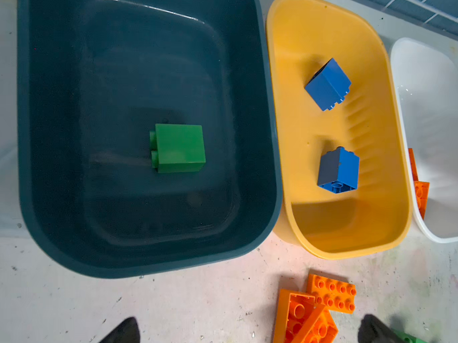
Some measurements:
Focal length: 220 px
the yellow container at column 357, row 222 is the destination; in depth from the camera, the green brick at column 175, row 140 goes farther
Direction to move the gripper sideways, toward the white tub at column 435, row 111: right.
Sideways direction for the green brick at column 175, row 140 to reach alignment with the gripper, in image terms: right.
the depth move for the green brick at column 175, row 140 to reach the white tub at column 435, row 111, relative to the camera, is farther
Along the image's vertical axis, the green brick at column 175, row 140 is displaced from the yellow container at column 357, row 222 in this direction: up.
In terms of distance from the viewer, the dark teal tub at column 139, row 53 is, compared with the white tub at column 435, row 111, closer.
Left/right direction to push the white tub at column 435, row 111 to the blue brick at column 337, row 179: left.
